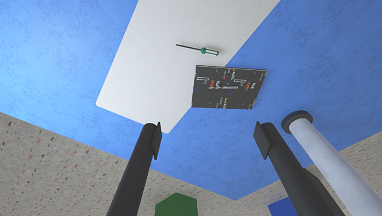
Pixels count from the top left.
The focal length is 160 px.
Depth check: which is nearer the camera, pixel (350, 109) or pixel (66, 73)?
Pixel (66, 73).
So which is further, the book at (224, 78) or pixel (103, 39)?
The book at (224, 78).
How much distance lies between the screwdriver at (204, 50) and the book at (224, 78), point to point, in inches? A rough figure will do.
4 inches.
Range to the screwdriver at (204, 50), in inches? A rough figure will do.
14 inches.
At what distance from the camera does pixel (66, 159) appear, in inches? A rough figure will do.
64 inches.
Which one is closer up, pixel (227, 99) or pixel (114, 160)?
Pixel (227, 99).
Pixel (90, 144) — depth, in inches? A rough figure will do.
21 inches.
